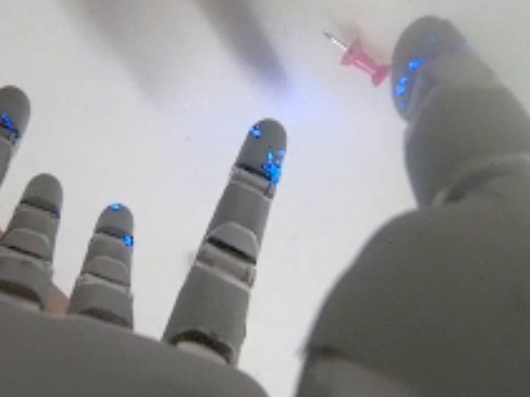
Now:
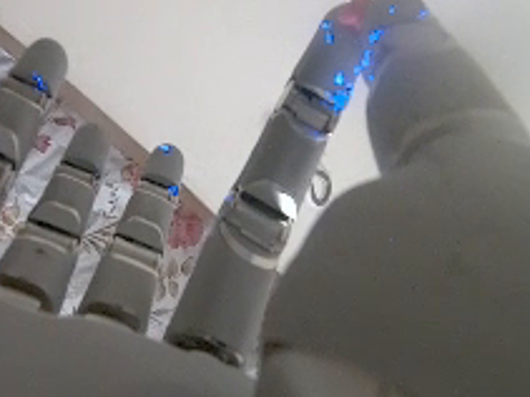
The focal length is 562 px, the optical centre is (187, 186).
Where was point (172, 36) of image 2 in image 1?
[99, 176]
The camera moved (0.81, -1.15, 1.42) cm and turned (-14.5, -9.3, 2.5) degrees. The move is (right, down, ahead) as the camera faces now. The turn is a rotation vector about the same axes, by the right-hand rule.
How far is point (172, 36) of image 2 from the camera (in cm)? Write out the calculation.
Match in image 1: (99, 176)
Lens distortion: small, but non-square pixels can throw off triangulation
Depth ≈ 31.3 cm
